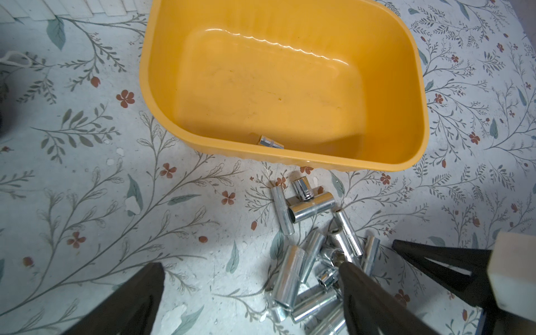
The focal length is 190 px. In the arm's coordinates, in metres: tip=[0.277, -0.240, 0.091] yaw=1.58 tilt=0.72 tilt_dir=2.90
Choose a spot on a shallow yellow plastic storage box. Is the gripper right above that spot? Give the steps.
Shallow yellow plastic storage box: at (304, 72)
Going straight down, the gripper lands at: (237, 244)
Offset right in the image ≈ 0.077 m
Offset up in the image ≈ 0.179 m
Image right, in the arm's axes = (cos(yaw), sin(yaw)) = (cos(1.58), sin(1.58)) = (-0.009, 1.000)
Image up, in the arm's axes = (-sin(yaw), cos(yaw)) = (-1.000, -0.009)
Move = offset right × image right + offset up × image up = 0.077 × (-0.009, 1.000) + 0.179 × (-1.000, -0.009) = (-0.180, 0.075) m
Target = tip + move = (0.277, -0.240) + (-0.180, 0.075) = (0.097, -0.165) m
Length of the move = √((-0.180)² + 0.075²) = 0.195 m
Lined up (within 0.02 m)? 0.195 ≥ 0.02, so no
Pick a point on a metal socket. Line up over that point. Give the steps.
Metal socket: at (308, 208)
Going straight down, the gripper lands at: (237, 244)
Offset right in the image ≈ 0.067 m
Offset up in the image ≈ 0.030 m
Image right, in the arm's axes = (cos(yaw), sin(yaw)) = (cos(1.58), sin(1.58)) = (-0.009, 1.000)
Image up, in the arm's axes = (-sin(yaw), cos(yaw)) = (-1.000, -0.009)
Move = offset right × image right + offset up × image up = 0.067 × (-0.009, 1.000) + 0.030 × (-1.000, -0.009) = (-0.031, 0.067) m
Target = tip + move = (0.277, -0.240) + (-0.031, 0.067) = (0.246, -0.173) m
Length of the move = √((-0.031)² + 0.067²) = 0.074 m
Lined up already (within 0.02 m)? 0.074 ≥ 0.02, so no
